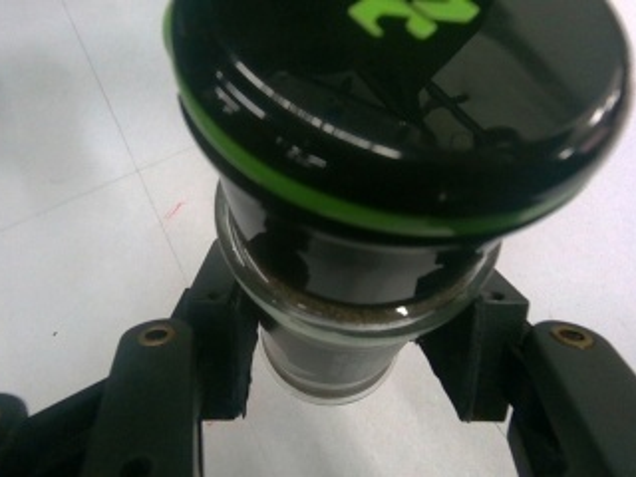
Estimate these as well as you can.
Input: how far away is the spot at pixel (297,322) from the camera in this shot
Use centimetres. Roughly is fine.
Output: 7
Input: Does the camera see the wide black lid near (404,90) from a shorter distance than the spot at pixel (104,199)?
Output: yes
